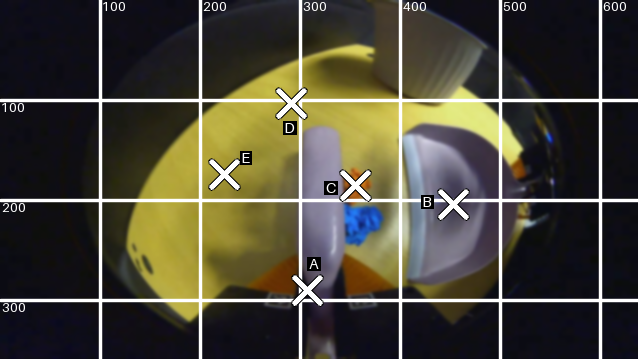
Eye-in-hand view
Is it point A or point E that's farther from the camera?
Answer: point E
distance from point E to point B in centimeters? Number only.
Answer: 34.1
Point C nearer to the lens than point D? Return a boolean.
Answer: True
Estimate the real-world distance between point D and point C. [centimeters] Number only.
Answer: 19.7
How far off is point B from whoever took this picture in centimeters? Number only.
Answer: 17.4
